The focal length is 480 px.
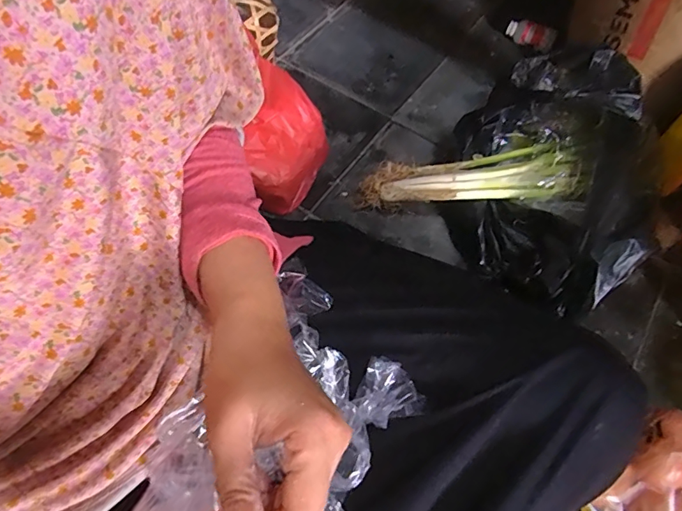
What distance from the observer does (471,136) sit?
571mm

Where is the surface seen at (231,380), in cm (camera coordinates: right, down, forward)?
(-5.4, 6.2, 23.7)

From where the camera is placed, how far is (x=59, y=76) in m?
0.187

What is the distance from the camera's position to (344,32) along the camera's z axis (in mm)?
777

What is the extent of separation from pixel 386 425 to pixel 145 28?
265mm

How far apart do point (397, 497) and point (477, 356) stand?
0.342ft

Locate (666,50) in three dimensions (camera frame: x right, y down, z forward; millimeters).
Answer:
(411, -260, 608)

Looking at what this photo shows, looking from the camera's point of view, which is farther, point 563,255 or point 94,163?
point 563,255

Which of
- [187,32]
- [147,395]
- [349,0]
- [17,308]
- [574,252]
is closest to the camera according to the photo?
[17,308]

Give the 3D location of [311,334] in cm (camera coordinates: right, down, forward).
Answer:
(-2.1, 5.5, 33.4)

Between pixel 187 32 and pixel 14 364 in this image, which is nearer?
pixel 14 364

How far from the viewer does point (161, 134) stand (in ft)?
0.868

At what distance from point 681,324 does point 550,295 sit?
18.4 centimetres

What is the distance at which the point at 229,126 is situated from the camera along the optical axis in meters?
0.348

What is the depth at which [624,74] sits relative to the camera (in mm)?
454

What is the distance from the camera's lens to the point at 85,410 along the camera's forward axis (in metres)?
0.300

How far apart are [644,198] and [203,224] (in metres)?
0.469

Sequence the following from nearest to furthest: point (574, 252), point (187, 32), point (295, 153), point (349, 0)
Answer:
point (187, 32), point (574, 252), point (295, 153), point (349, 0)

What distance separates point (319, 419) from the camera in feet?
0.732

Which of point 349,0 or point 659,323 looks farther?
point 349,0

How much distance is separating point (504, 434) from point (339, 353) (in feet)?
0.390

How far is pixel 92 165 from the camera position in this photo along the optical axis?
0.700ft

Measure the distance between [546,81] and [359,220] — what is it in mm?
252
